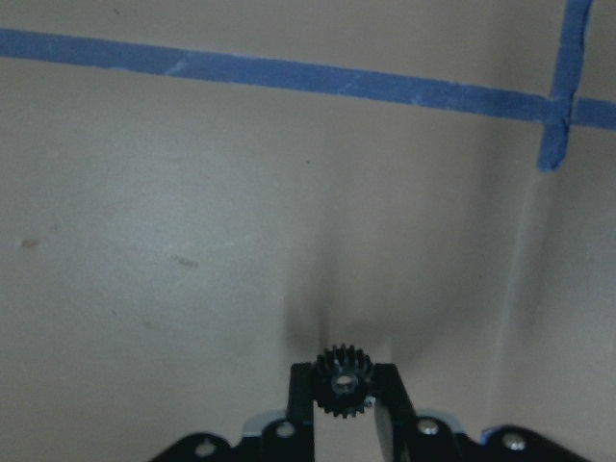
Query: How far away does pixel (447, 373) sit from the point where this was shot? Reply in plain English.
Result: Maybe 17.5cm.
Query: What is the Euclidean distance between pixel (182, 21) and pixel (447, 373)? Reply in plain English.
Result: roughly 16.6cm
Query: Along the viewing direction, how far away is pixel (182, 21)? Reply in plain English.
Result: Looks like 16.1cm.
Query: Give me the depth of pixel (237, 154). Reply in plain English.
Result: It's roughly 16.6cm from the lens.
